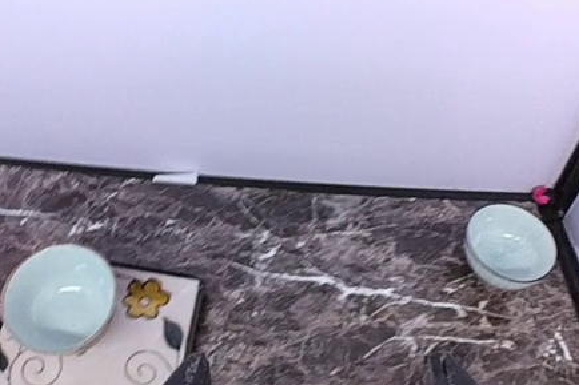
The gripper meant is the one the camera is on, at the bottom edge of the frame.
**Please say if the small round bowl @ (x=58, y=303) is on the left or right of the tool.**
Left

